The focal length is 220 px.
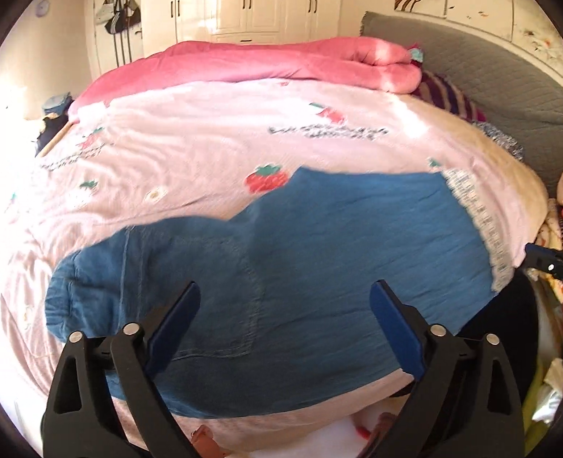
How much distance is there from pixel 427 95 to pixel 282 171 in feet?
3.426

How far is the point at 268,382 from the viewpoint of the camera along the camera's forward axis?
4.96 inches

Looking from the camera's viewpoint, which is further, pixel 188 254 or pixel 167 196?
pixel 167 196

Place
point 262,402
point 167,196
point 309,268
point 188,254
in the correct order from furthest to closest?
point 167,196, point 309,268, point 188,254, point 262,402

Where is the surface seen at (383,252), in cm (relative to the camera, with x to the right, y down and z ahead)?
(9.8, 2.3, 19.9)

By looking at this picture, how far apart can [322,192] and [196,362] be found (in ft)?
0.638

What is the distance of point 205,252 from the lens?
16.6cm

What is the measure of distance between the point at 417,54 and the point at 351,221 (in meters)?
1.682

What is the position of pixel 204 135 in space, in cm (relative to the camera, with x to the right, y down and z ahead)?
(-13.5, -16.2, 34.9)

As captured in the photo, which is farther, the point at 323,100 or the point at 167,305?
the point at 323,100

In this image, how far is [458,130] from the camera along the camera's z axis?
551 mm

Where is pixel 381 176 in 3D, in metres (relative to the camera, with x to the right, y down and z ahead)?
(0.127, -0.066, 0.259)

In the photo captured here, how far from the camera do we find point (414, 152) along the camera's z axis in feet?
1.173

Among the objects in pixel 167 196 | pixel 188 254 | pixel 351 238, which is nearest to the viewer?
pixel 188 254

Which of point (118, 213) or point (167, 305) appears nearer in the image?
point (167, 305)

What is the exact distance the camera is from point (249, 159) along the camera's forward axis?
0.309 meters

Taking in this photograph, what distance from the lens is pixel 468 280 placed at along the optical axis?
7.09 inches

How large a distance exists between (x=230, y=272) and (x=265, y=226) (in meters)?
0.054

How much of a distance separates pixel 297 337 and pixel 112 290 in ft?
0.443

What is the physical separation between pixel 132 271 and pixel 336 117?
462mm

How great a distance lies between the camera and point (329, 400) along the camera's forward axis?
13.4 cm

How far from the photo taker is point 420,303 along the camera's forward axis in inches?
6.58

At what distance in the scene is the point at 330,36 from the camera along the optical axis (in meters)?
1.993
